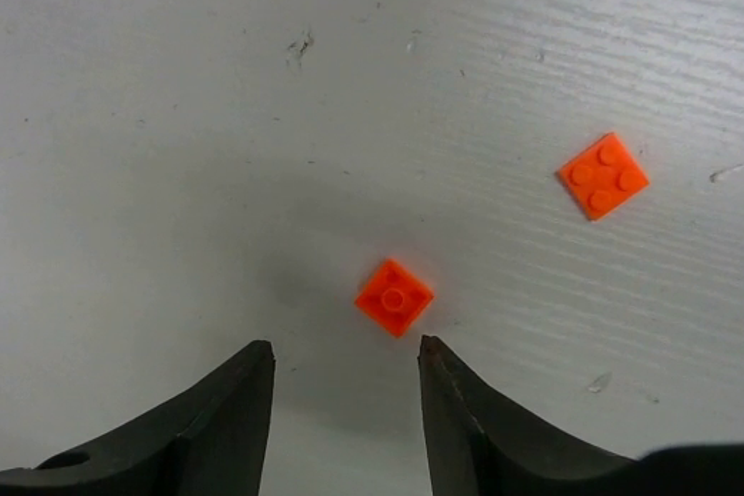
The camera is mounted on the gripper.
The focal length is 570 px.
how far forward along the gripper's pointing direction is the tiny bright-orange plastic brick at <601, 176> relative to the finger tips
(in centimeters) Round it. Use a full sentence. In the gripper's forward direction, the gap from the tips to the tiny bright-orange plastic brick at <601, 176> measures 3 centimeters.
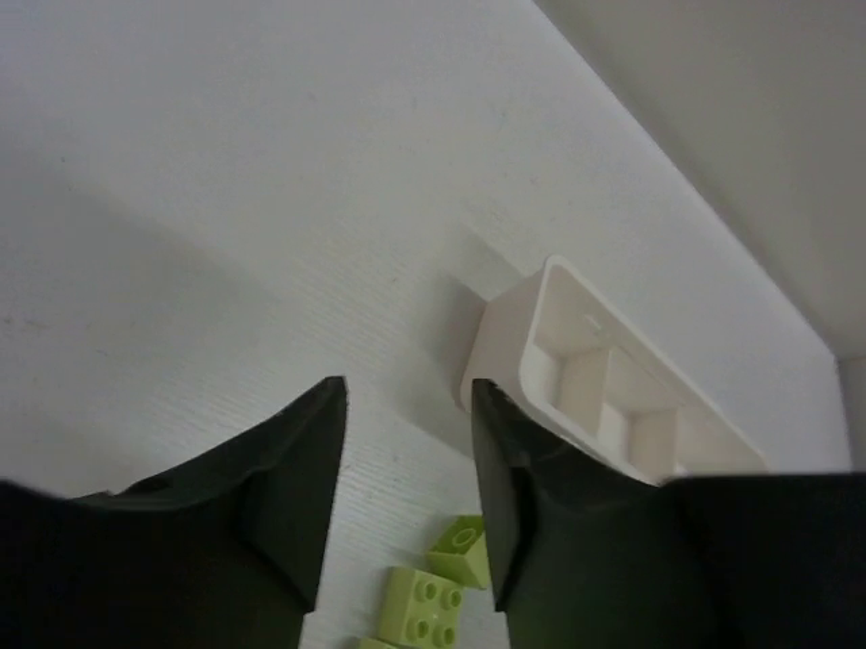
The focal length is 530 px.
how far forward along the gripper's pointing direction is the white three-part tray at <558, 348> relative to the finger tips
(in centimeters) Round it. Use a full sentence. In the gripper's forward direction, the gap from the tips to the white three-part tray at <558, 348> measures 14 centimeters.
